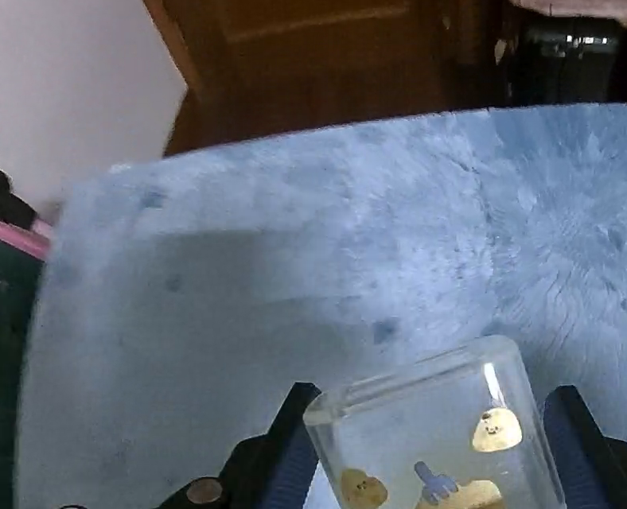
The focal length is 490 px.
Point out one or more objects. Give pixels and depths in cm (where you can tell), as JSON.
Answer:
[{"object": "clear cup", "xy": [454, 495]}, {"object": "blue fuzzy mat", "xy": [508, 233], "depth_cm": 30.9}]

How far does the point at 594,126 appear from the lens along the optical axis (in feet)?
1.079

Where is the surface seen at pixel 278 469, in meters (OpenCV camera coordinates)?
(-0.008, 0.040, 0.086)

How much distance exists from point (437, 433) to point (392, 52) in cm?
138.6

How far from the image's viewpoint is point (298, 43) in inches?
52.51

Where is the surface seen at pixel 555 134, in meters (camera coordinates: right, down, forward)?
(0.182, -0.095, 0.335)

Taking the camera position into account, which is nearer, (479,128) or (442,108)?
(479,128)

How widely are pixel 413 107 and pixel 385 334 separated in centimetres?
110.4

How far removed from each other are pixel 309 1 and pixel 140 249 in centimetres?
105.7

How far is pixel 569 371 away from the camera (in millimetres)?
256

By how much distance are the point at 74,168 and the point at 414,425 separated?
1094 millimetres

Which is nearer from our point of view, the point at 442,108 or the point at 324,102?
the point at 442,108

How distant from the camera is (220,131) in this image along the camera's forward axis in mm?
1444

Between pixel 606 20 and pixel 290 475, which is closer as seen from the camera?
pixel 290 475

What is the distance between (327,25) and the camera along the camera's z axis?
1.265m

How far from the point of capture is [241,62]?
4.630 feet

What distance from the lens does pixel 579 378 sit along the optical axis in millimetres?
252

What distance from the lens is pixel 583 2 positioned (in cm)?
69.4
